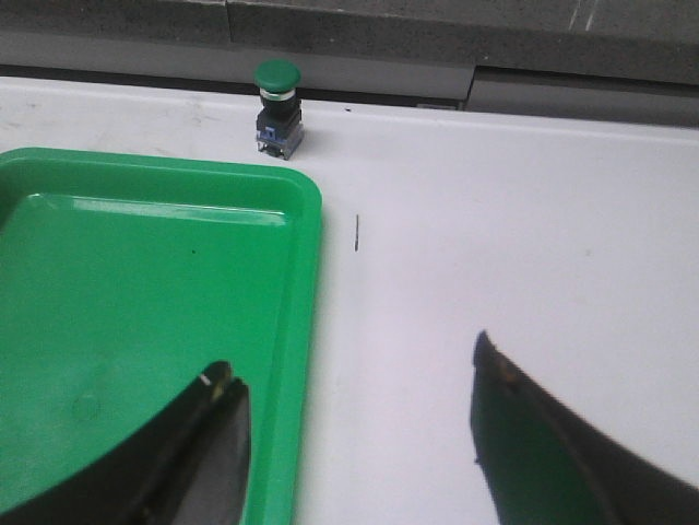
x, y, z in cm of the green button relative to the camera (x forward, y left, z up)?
(42.5, 5.5, 13.6)
